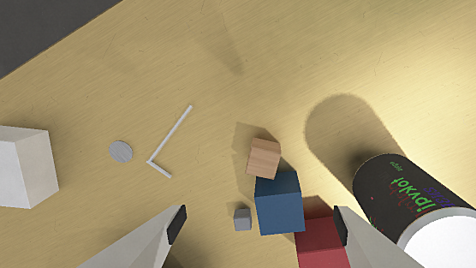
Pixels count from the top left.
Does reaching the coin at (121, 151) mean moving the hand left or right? left
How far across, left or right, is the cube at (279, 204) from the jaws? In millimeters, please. 15 right
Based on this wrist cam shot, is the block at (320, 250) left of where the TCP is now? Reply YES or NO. NO.
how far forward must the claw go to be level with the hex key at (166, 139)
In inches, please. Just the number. 4.6
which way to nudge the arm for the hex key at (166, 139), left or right left
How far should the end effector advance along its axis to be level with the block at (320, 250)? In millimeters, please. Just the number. 75
